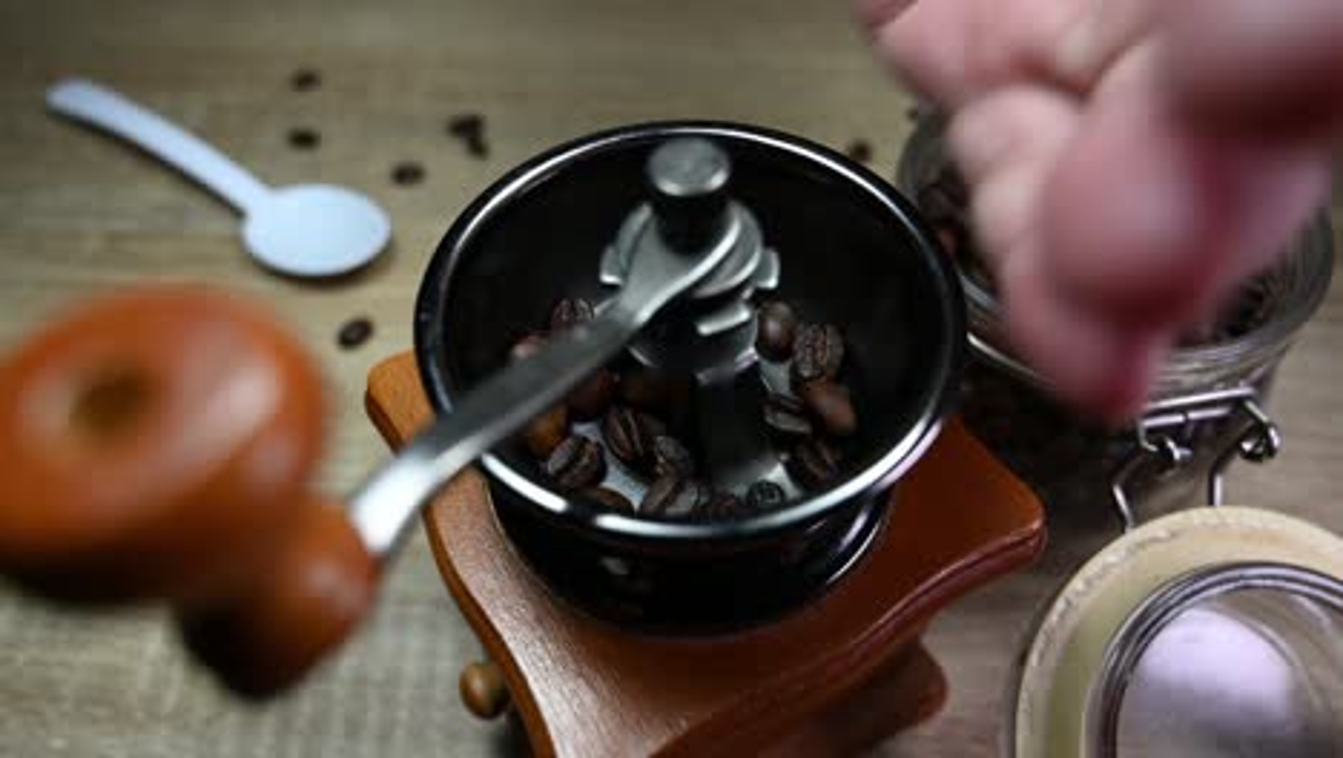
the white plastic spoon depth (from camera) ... 22.4 inches.
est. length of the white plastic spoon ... 3.9 inches.
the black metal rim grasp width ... 4.0 inches.
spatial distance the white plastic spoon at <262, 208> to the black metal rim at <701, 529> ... 9.5 inches.
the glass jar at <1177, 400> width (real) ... 3.6 inches.
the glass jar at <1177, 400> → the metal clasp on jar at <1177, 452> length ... 0.5 inches.
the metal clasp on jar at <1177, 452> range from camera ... 18.6 inches.
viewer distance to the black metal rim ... 14.6 inches.
